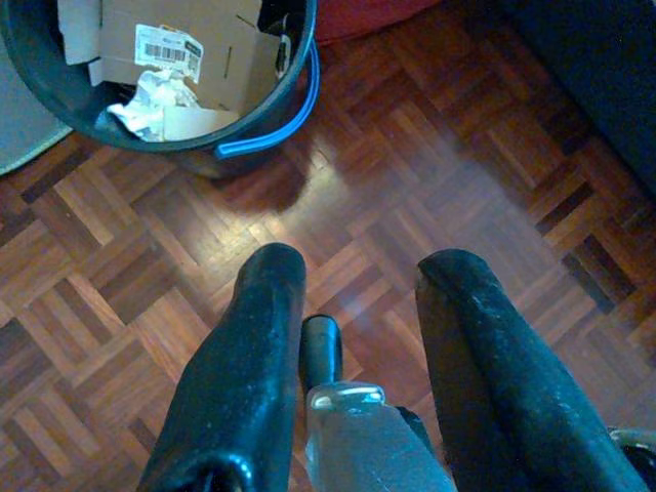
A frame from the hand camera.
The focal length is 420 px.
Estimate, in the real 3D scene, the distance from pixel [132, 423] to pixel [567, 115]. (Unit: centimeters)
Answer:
about 87.6 cm
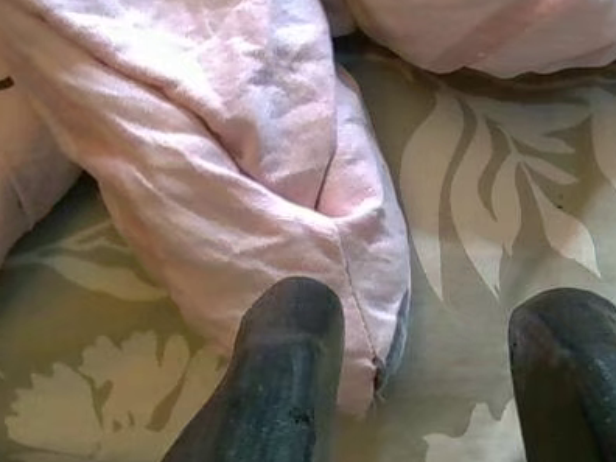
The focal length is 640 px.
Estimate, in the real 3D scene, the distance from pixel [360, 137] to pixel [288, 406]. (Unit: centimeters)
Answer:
about 14.5 cm
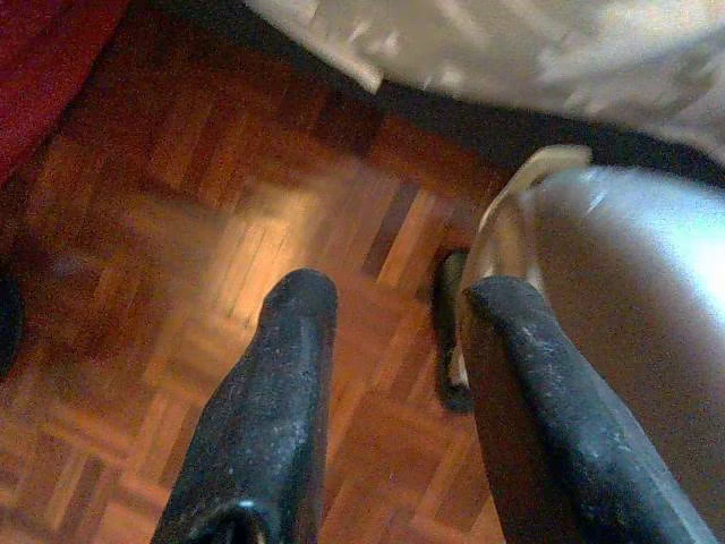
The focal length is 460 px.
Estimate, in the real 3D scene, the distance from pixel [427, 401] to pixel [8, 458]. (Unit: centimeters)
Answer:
about 58.6 cm
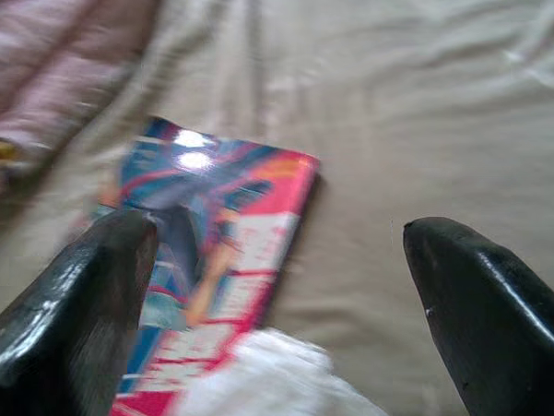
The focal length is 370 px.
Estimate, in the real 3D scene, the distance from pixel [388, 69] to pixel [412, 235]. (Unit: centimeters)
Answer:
about 29.5 cm
